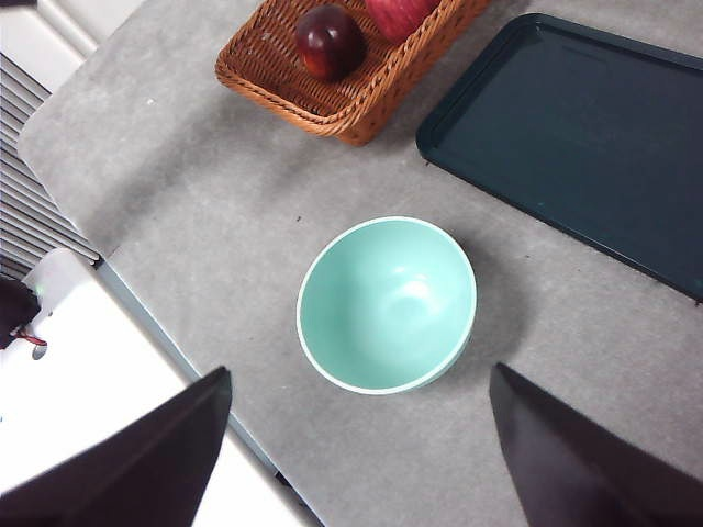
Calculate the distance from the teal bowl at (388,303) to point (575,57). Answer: 25.1 centimetres
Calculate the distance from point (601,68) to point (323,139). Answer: 24.1 centimetres
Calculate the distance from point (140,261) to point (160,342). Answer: 9.5 centimetres
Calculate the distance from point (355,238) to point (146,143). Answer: 34.8 centimetres
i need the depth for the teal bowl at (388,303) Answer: 37.1 centimetres
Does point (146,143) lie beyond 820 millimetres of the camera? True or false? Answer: False
